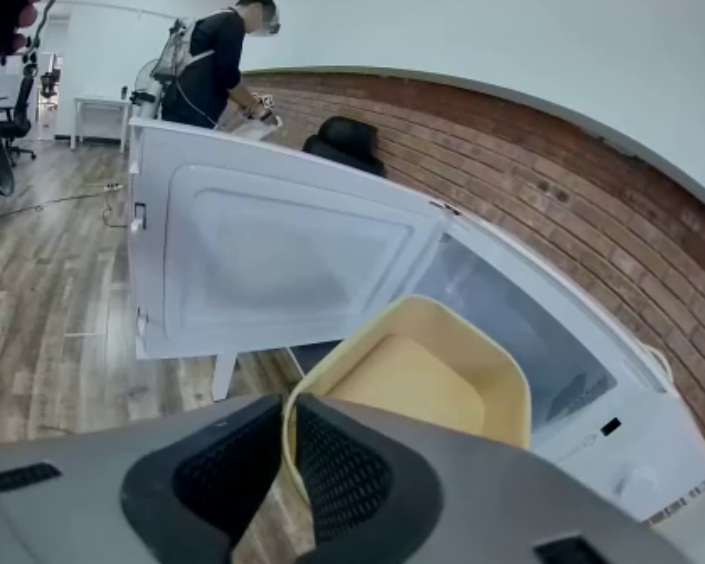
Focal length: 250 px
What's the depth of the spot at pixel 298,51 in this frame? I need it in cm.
Roughly 143.3cm.

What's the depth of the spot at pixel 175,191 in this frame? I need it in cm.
Roughly 14.6cm.

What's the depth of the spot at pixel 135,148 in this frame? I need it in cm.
Roughly 11.8cm.

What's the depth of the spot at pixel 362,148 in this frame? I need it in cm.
Roughly 121.3cm.

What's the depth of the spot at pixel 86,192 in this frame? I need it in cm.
Roughly 140.5cm.

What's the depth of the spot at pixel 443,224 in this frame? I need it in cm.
Roughly 35.0cm.

